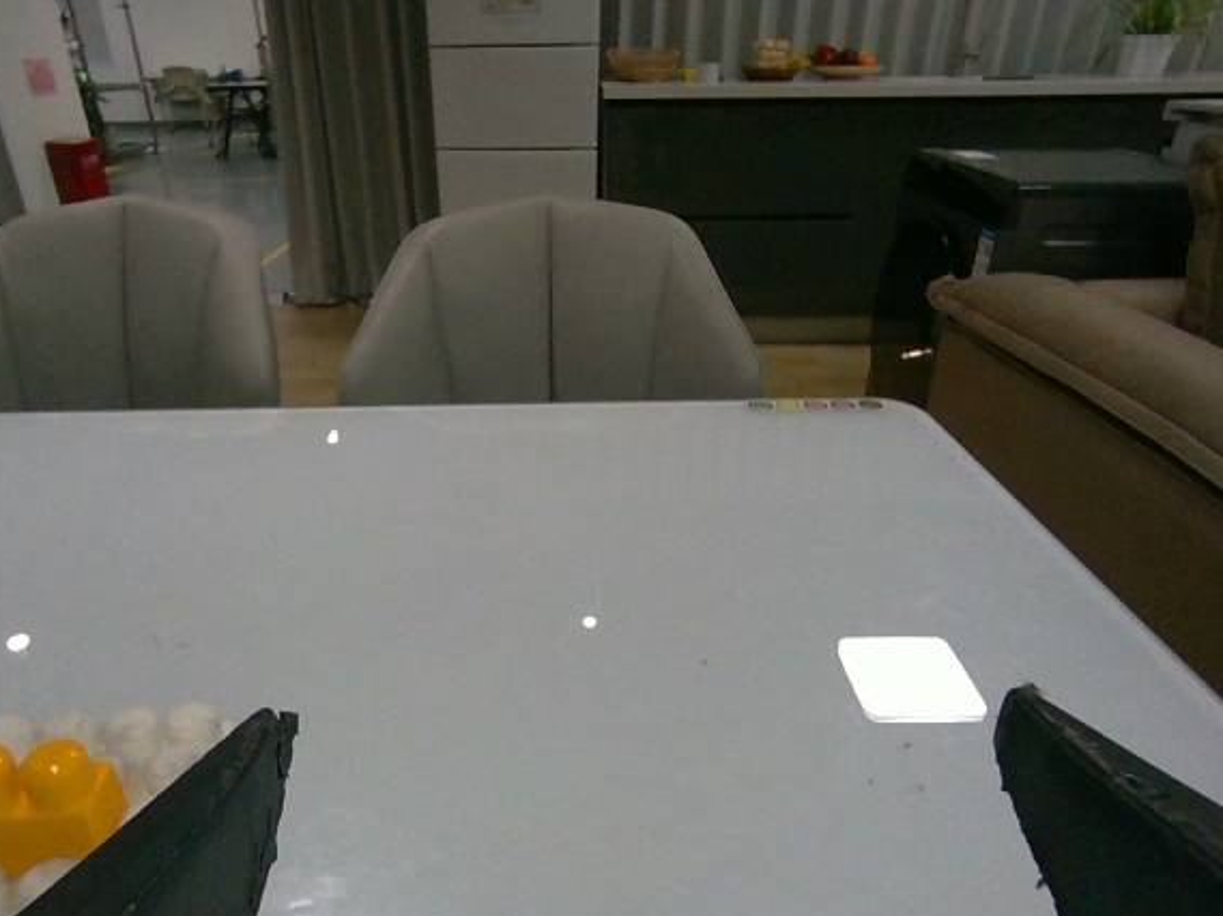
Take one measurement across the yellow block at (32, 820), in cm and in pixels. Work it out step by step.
True size: about 4.5 cm
Endpoints: (27, 758), (36, 863)
Size in the image = sqrt((36 - 27)^2 + (863 - 758)^2) = 105 px
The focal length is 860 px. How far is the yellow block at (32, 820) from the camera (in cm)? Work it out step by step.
Distance = focal length * true size / size in the image = 860 * 4.5 / 105 = 36.9 cm
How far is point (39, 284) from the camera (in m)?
1.015
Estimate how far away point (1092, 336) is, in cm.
126.9
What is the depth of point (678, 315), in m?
0.962
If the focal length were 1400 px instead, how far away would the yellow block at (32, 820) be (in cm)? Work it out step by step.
Distance = focal length * true size / size in the image = 1400 * 4.5 / 105 = 60.0 cm
